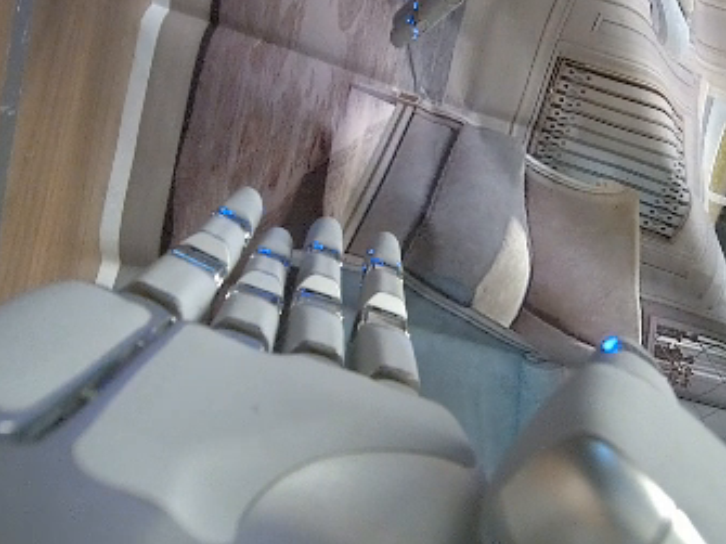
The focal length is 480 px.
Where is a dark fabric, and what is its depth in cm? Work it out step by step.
Location: (475, 202)
Opposite edges: (441, 292), (510, 138)
Apparent size = √((510 - 441)² + (292 - 138)²) = 169 px
Actual size ≈ 17.6 cm
Depth = focal length × actual size / apparent size = 480 × 17.6 / 169 = 50.0 cm
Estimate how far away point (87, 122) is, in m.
0.379
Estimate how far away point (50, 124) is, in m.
0.324
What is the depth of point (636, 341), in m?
0.561
